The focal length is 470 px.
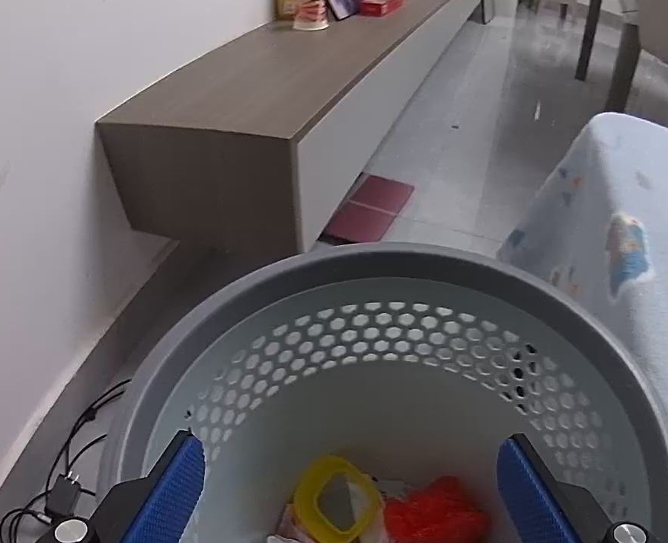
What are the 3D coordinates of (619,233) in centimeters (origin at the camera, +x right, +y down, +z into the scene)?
(22.1, -3.4, 31.5)

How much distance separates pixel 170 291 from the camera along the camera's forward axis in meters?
0.866

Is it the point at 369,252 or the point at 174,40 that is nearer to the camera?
the point at 369,252

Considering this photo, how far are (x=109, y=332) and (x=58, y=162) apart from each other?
30.2cm

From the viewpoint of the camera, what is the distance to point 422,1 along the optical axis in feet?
3.977

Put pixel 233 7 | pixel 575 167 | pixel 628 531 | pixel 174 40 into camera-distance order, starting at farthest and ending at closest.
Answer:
pixel 233 7, pixel 174 40, pixel 575 167, pixel 628 531

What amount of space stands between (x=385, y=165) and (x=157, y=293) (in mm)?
676

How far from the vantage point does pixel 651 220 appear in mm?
326

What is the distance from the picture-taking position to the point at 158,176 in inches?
24.74

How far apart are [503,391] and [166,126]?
1.676 feet

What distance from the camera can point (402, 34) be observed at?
34.64 inches

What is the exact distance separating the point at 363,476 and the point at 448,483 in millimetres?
74

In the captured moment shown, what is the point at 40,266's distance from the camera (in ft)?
1.836

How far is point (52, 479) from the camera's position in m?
0.595

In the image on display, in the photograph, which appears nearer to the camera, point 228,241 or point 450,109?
point 228,241

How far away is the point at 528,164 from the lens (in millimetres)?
1266

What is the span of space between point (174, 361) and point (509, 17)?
11.900ft

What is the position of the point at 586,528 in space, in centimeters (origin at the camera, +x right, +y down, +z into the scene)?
(4.7, 4.7, 6.8)

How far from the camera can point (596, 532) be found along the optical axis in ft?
0.218

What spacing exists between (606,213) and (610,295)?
92 millimetres

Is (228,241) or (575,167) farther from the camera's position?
(228,241)

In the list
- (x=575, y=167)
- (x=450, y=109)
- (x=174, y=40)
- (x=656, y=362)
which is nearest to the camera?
(x=656, y=362)

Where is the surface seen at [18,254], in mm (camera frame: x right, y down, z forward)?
(-417, -32, 518)
